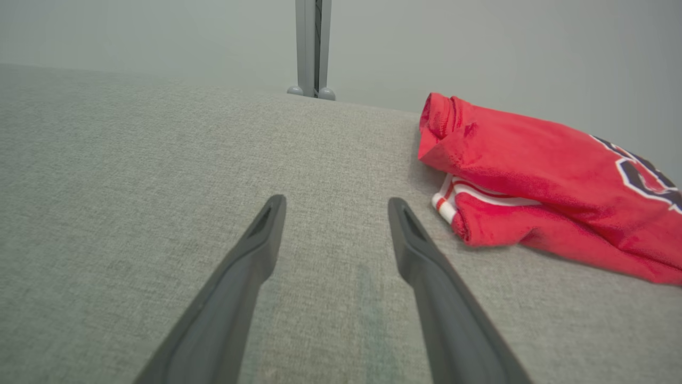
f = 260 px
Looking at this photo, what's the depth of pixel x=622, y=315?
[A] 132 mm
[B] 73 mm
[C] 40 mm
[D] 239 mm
A

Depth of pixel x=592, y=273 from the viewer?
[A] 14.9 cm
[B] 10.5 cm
A

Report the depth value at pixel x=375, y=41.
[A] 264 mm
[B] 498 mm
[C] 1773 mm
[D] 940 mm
B

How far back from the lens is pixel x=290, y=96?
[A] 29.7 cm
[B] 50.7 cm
A

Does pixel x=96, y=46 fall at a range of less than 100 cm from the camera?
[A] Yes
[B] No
A

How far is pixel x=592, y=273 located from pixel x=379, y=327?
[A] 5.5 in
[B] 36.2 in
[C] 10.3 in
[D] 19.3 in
A

